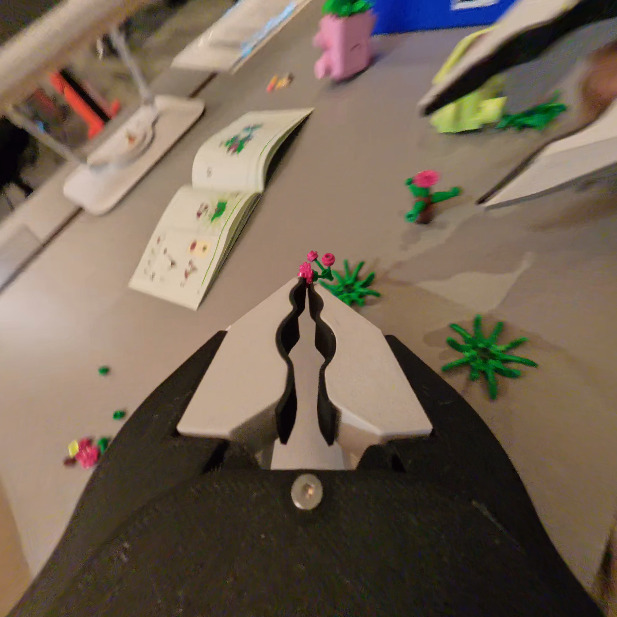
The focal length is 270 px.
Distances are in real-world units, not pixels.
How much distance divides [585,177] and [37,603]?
0.188 m

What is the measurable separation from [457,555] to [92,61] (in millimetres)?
5336

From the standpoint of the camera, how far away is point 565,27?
0.110 m

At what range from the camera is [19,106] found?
263.1 centimetres

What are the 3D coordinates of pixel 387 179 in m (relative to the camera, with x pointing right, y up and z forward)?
(0.070, 0.115, 0.237)

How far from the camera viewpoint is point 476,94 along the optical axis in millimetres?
203

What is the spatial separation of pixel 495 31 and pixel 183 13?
465.2 cm

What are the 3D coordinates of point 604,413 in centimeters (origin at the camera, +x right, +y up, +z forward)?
(14.5, -5.1, 12.9)

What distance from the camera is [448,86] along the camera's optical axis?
123 millimetres

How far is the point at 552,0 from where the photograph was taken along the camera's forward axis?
0.345ft

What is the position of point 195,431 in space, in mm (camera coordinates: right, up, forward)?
(-27, -30, 65)

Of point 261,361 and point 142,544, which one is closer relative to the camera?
point 142,544

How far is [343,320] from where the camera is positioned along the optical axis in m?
0.102

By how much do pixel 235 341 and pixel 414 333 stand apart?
125 millimetres

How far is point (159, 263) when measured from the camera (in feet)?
0.900

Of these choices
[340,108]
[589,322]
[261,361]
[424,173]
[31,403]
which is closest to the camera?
[261,361]

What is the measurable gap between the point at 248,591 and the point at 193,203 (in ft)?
1.026

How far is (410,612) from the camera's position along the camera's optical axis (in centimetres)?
3.7

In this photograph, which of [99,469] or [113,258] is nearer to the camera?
[99,469]

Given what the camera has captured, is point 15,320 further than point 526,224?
Yes

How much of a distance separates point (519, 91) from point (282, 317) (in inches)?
6.93

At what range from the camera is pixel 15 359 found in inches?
11.44

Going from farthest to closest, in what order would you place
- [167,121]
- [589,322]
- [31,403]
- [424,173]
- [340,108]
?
[167,121]
[340,108]
[31,403]
[424,173]
[589,322]
